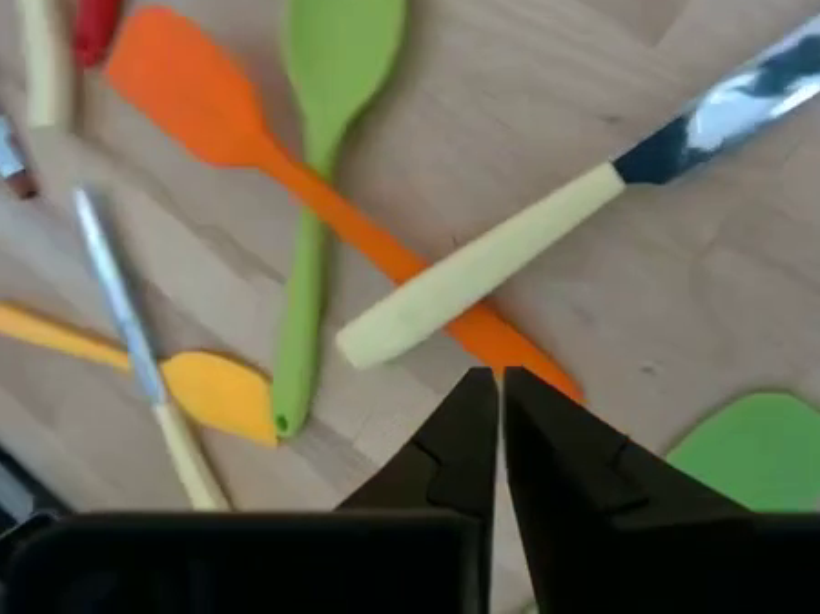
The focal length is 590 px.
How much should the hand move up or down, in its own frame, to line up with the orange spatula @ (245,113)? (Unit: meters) The up/down offset of the orange spatula @ (245,113) from the tool axis, in the gripper's own frame, is 0.041 m up.
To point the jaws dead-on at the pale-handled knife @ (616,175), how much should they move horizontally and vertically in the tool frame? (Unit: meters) Aligning the claw with the pale-handled knife @ (616,175) in the tool frame takes 0.040 m to the right and 0.027 m up.
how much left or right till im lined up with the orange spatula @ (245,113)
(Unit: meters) About 0.075 m to the left.
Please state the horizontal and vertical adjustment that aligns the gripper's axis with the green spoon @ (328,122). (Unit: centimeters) In gripper coordinates, pointing the fingers straight at the green spoon @ (328,122) calls for a shift of 4.7 cm to the left and 3.8 cm up.
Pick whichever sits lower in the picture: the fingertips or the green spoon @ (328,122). In the picture, the fingertips appear lower than the green spoon @ (328,122).
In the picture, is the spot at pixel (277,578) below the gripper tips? Yes.
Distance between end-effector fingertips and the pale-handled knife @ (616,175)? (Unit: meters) Around 0.087 m to the pale-handled knife @ (616,175).
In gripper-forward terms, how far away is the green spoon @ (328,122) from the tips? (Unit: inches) Around 4.4 in forward.
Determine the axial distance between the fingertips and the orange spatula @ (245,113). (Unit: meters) The orange spatula @ (245,113): 0.112 m.
